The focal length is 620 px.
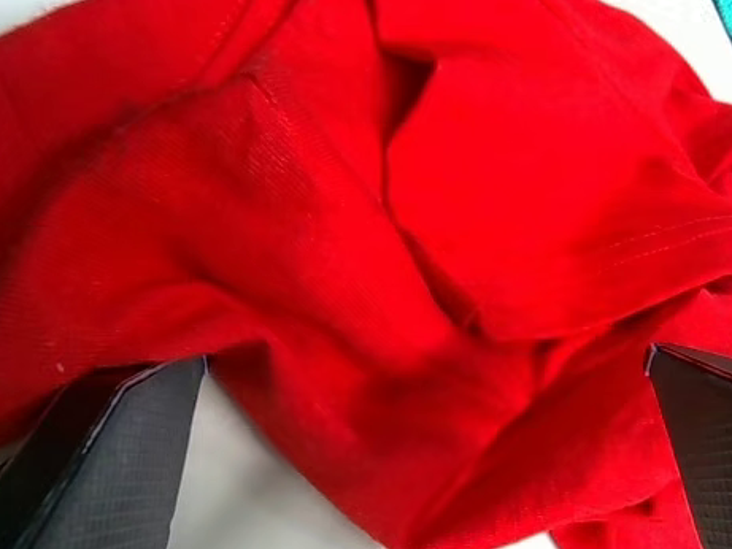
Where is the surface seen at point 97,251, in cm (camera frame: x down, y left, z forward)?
(-0.3, 3.5, 8.2)

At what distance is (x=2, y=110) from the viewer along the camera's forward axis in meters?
0.087

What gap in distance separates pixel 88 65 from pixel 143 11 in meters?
0.016

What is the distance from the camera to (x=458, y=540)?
3.91 inches

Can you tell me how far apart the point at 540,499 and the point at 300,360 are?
48mm

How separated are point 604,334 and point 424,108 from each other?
0.063 meters

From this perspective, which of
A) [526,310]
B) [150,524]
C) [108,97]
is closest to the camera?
[150,524]

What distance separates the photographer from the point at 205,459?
0.319 feet

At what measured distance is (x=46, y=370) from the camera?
73 mm

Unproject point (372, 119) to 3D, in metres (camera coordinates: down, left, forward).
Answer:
(-0.031, -0.001, 0.125)

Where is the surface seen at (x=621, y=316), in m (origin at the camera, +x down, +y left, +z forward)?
(0.009, -0.056, 0.132)

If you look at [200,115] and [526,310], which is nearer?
[200,115]

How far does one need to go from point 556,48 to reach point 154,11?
0.092 m

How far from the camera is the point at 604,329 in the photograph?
0.134 metres

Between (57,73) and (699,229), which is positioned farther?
(699,229)

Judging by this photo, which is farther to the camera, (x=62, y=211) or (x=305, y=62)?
(x=305, y=62)

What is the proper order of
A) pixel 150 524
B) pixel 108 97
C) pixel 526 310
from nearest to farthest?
pixel 150 524 → pixel 108 97 → pixel 526 310

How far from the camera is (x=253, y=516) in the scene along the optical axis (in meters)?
0.099

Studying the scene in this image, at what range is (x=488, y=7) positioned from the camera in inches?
5.47

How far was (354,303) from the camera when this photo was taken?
10.3cm

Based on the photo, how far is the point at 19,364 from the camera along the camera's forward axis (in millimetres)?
72

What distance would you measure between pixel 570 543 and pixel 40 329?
0.112 m

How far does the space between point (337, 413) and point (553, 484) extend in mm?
40
